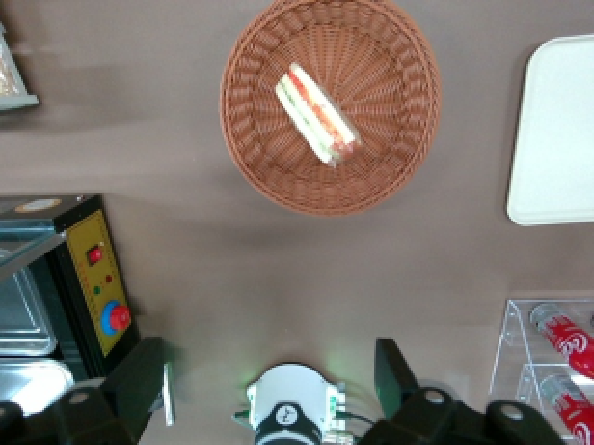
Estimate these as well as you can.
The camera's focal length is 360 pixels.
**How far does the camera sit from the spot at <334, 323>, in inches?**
26.7in

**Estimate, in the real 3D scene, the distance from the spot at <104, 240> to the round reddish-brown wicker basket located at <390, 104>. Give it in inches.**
19.9in

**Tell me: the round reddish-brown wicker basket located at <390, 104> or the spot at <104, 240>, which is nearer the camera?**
the round reddish-brown wicker basket located at <390, 104>

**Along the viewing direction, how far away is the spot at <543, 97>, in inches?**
19.8in

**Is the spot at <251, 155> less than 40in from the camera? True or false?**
true

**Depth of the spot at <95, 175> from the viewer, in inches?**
23.2in

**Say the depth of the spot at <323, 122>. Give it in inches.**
17.1in

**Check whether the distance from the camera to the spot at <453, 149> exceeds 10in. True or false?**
true

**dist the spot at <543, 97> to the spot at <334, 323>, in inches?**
19.3in

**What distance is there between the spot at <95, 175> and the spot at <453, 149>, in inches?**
22.4in

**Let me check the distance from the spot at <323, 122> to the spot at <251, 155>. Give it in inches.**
5.3in

